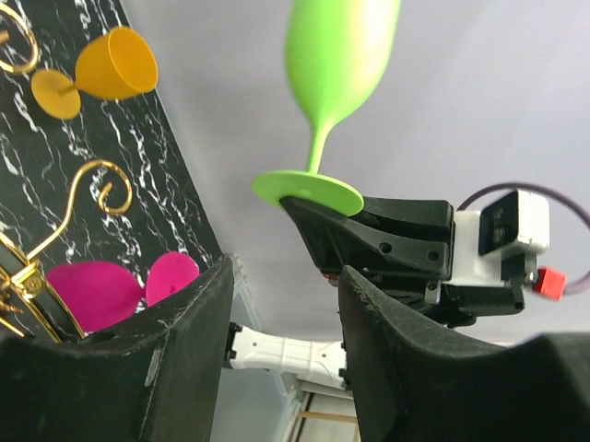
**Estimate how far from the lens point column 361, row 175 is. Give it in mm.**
Approximately 715 millimetres.

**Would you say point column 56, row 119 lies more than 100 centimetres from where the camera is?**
No.

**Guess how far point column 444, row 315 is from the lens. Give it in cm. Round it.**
It's 33 centimetres away.

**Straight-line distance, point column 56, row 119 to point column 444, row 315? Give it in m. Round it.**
Approximately 0.59 metres.

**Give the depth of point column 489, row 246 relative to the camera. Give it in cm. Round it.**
25 centimetres from the camera.

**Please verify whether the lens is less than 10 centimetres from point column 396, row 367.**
Yes.

